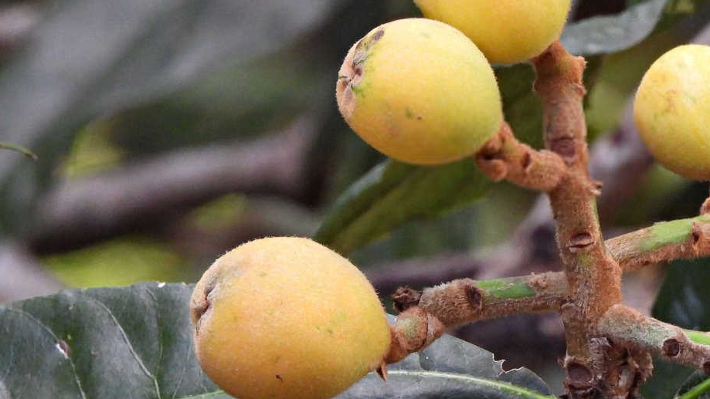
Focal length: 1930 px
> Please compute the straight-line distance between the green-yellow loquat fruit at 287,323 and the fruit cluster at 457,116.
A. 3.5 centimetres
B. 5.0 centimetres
B
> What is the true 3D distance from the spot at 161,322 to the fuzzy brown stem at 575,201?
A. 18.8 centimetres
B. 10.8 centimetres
B
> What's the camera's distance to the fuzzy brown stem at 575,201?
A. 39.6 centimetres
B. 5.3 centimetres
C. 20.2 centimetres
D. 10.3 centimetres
A
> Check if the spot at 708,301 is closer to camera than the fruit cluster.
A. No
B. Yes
A
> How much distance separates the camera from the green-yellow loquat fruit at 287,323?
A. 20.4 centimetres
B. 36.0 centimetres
B
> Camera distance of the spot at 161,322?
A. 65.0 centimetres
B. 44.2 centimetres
B
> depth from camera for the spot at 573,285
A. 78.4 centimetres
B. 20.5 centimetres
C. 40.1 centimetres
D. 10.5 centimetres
C
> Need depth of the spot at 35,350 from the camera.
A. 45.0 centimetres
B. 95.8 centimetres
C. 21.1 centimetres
A
